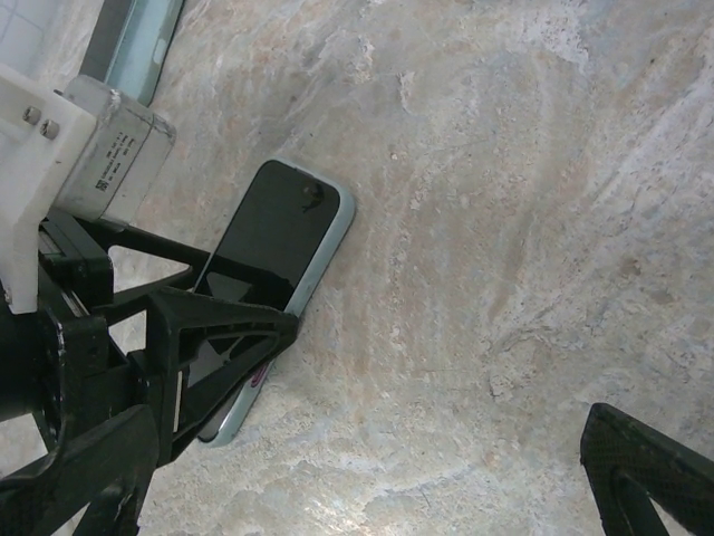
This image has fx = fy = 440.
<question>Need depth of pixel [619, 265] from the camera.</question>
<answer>15.1 cm</answer>
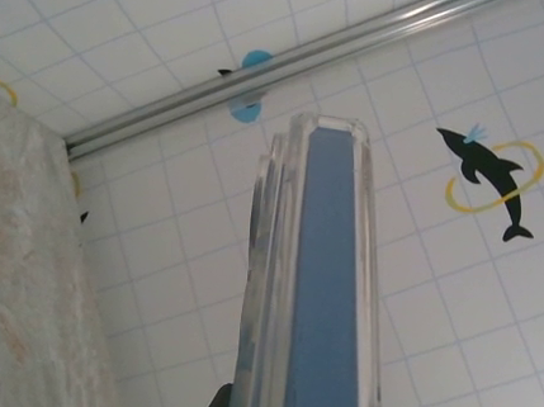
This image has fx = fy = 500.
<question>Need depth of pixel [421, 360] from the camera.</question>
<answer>63.8 cm</answer>
